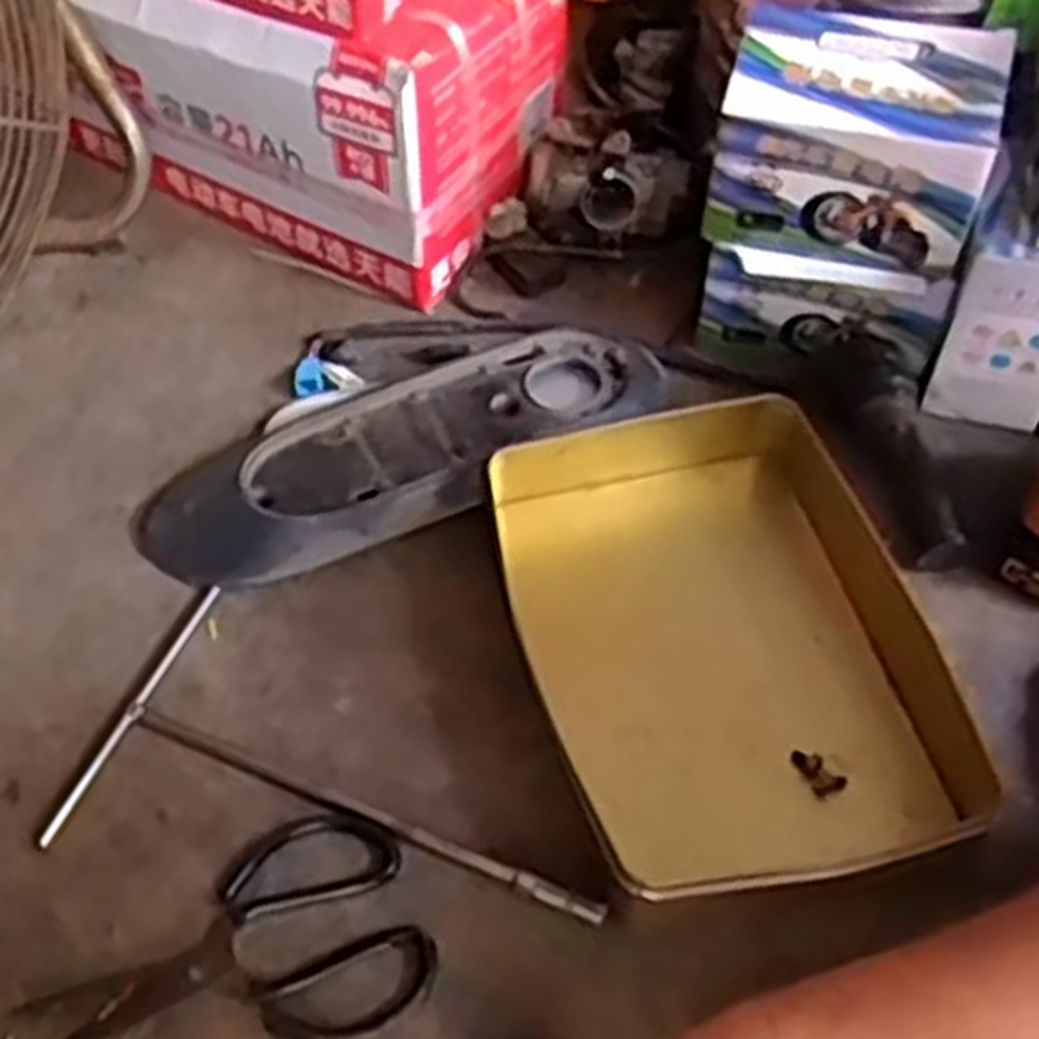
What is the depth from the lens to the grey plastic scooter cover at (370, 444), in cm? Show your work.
Opposite edges: (142, 558), (660, 356)
True size across the line of sight: about 37.8 cm
Apparent size = sqrt((660 - 142)^2 + (558 - 356)^2) = 556 px
Focal length: about 1300 px
Distance = focal length * true size / apparent size = 1300 * 37.8 / 556 = 88.4 cm
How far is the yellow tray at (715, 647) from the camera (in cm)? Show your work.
Opposite edges: (649, 415), (829, 882)
True size across the line of sight: about 29.0 cm
Apparent size = sqrt((829 - 649)^2 + (882 - 415)^2) = 500 px
Distance = focal length * true size / apparent size = 1300 * 29.0 / 500 = 75.4 cm
